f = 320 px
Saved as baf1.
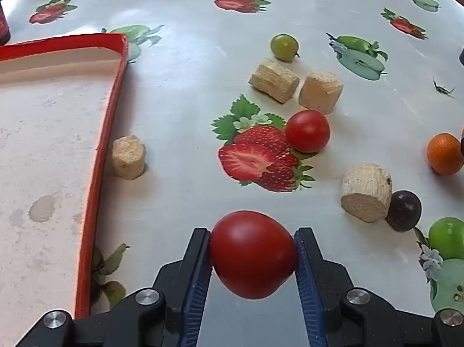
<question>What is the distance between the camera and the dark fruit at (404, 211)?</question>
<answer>18.8 cm.</answer>
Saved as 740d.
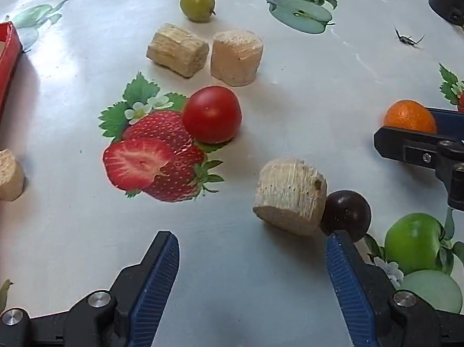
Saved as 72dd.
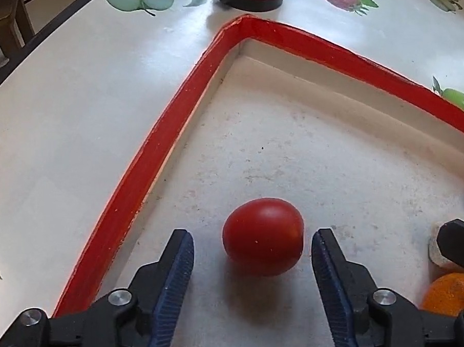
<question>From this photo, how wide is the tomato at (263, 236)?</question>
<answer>3.2 cm.</answer>
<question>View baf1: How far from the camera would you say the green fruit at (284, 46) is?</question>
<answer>29.1 cm.</answer>
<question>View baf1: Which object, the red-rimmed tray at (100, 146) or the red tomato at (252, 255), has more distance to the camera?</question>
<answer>The red-rimmed tray.</answer>
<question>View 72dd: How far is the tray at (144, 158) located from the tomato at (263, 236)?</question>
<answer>5.5 cm.</answer>
